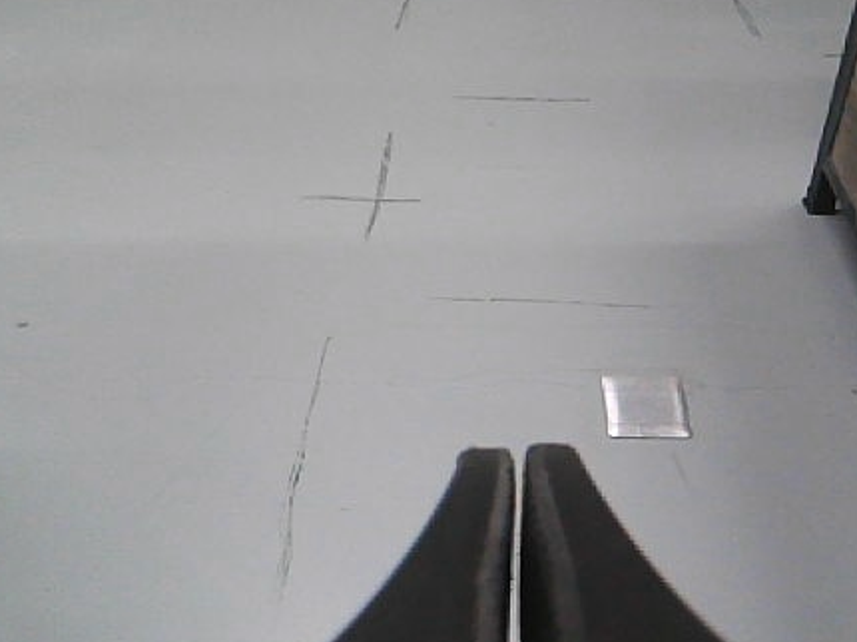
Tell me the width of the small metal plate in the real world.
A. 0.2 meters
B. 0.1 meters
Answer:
B
